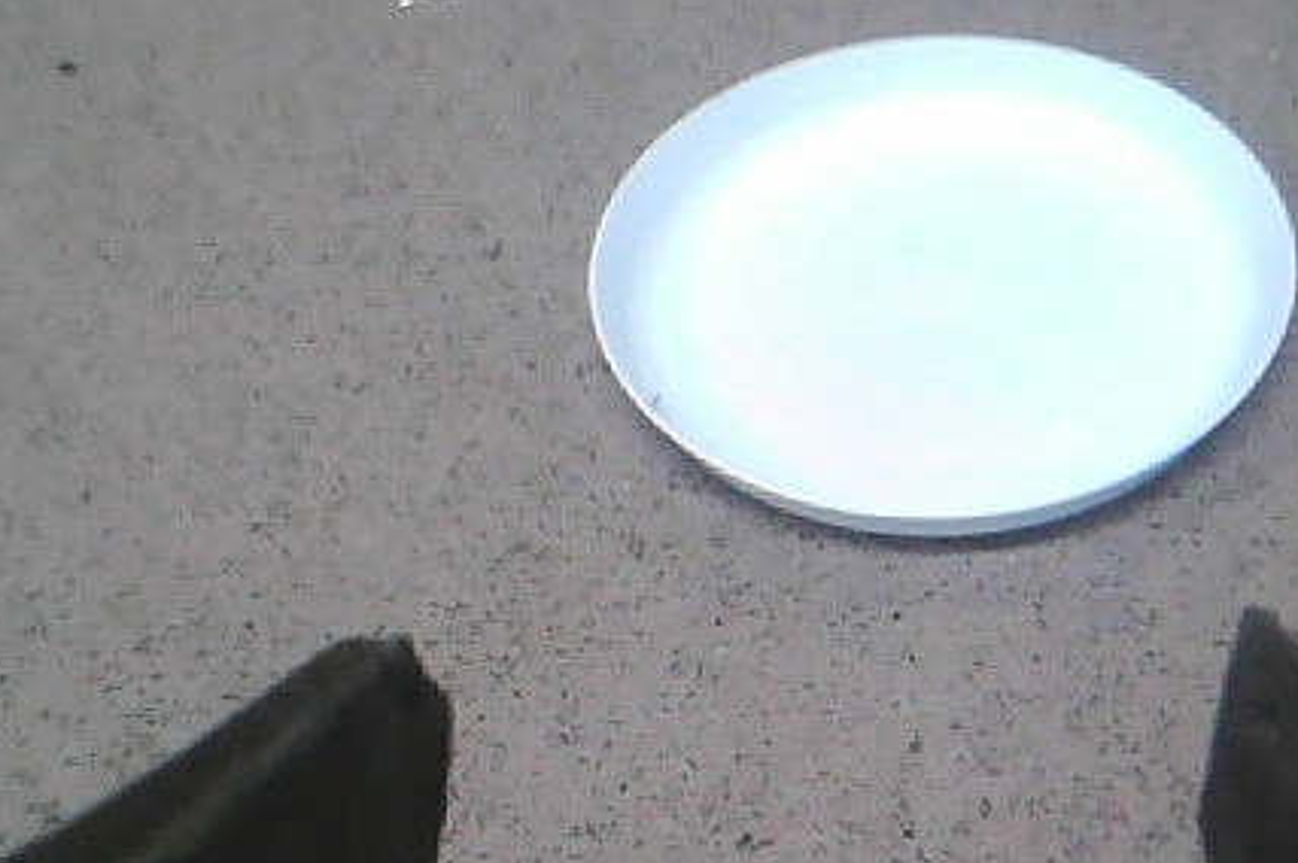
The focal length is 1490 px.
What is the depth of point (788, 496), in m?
0.350
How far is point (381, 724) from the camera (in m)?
0.103
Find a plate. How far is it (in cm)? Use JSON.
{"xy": [937, 284], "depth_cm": 41.2}
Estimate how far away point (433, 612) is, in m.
0.351
